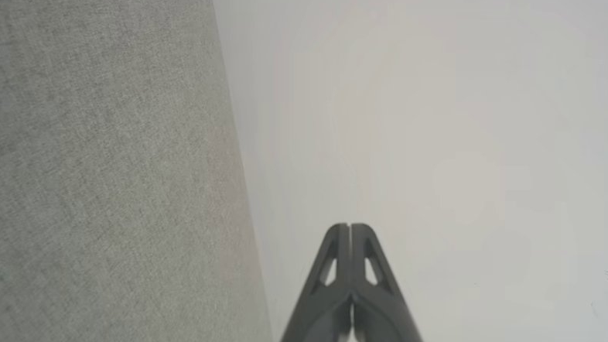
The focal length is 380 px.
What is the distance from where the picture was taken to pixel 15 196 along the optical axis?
0.160 m

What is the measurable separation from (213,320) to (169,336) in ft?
0.238

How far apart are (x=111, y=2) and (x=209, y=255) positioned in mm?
193

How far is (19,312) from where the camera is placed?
0.159 m

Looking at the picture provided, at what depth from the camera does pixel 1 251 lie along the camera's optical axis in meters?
0.154

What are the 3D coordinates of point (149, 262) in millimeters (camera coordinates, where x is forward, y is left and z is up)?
(238, 90, -54)

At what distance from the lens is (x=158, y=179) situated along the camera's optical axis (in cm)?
25.3

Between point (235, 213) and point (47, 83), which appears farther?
point (235, 213)

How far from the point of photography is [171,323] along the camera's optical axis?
26.1 centimetres

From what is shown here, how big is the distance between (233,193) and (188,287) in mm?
122

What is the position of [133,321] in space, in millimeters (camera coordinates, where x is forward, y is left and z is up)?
(223, 93, -83)

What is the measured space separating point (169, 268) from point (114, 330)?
55 millimetres

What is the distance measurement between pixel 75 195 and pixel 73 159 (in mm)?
17

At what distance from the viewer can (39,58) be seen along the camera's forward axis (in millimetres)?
172

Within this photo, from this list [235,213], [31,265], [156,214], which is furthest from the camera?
[235,213]

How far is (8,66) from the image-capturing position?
15.8cm

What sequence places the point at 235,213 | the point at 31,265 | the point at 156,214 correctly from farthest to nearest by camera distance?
the point at 235,213 > the point at 156,214 > the point at 31,265

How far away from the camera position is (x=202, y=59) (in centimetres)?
33.1

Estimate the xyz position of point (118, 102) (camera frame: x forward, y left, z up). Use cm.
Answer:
(22.0, 9.9, 3.8)

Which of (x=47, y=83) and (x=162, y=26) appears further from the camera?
(x=162, y=26)

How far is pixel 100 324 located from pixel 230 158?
0.211 metres

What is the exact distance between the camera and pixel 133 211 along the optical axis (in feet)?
0.742

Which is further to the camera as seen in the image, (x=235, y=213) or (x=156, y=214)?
(x=235, y=213)
